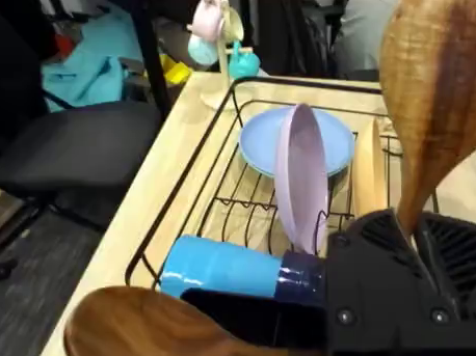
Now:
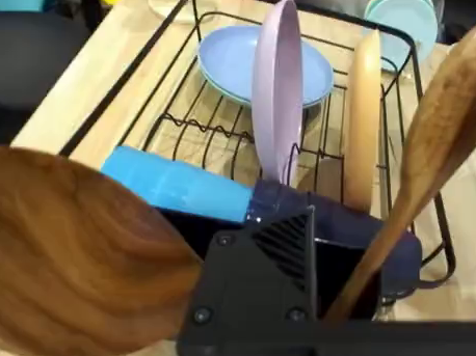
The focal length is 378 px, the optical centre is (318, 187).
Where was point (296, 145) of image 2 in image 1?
[323, 212]
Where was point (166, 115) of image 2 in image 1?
[217, 197]
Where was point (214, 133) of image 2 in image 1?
[255, 207]
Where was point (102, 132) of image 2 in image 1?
[169, 216]
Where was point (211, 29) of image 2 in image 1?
[250, 116]
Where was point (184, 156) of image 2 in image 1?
[233, 229]
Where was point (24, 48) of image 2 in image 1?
[109, 135]
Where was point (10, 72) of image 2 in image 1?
[100, 157]
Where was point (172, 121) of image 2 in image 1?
[221, 202]
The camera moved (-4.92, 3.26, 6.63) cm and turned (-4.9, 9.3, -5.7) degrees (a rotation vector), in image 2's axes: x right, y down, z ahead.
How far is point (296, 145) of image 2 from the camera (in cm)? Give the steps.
Same point in image 1: (323, 212)
Lens distortion: small
Corrected for the turn = (323, 212) rotated by (4.9, -9.3, 5.7) degrees = (260, 177)
Disparity in x = 260 - 296 = -36 px
Pixels from centre = 260 - 318 = -58 px
Depth = (focal length × move right - pixels from centre × move ahead) / disparity = (378 × (-4.92) - (-58) × 6.63) / (-36) = (-1859.76 - (-384.54)) / (-36) = -1475.22 / (-36) = 41.0 cm
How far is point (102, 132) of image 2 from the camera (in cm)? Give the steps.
Same point in image 1: (169, 216)
Lens distortion: small
Corrected for the turn = (169, 216) rotated by (4.9, -9.3, 5.7) degrees = (92, 165)
Disparity in y = 165 - 132 = 33 px
Pixels from centre = 165 - 187 = -22 px
Depth = (focal length × move down - pixels from centre × move ahead) / disparity = (378 × 3.26 - (-22) × 6.63) / 33 = (1232.28 - (-145.86)) / 33 = 1378.14 / 33 = 41.8 cm
